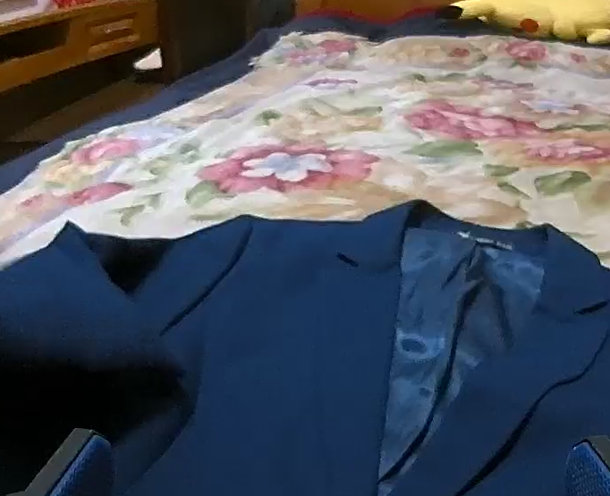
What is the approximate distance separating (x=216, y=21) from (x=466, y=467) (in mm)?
1402

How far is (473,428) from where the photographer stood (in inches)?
10.05

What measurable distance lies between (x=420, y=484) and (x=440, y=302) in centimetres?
14.9

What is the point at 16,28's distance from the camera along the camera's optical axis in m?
1.260

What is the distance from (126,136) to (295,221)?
51.6 centimetres

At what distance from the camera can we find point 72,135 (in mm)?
925

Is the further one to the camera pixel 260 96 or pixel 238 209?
pixel 260 96

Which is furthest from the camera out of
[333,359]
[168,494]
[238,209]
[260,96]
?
[260,96]

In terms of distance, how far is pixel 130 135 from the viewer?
89.0cm

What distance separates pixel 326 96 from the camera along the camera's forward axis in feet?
3.288

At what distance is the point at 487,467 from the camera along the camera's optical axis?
0.239m

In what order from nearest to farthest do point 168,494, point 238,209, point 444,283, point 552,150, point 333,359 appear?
1. point 168,494
2. point 333,359
3. point 444,283
4. point 238,209
5. point 552,150

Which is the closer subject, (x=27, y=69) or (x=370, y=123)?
(x=370, y=123)

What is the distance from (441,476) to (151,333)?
0.178 metres

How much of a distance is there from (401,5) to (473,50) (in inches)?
17.58

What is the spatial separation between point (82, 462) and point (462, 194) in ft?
1.700

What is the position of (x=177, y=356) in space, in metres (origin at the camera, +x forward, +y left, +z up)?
(0.322, 0.077, -0.065)

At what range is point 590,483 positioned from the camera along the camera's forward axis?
0.090 metres

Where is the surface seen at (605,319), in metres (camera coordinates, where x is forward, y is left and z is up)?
(0.327, -0.201, -0.046)

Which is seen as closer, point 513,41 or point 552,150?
point 552,150

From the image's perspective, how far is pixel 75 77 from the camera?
157.1 centimetres

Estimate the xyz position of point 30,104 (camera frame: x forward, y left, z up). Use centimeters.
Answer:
(143.3, 80.3, 42.5)

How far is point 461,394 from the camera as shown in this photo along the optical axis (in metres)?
0.273
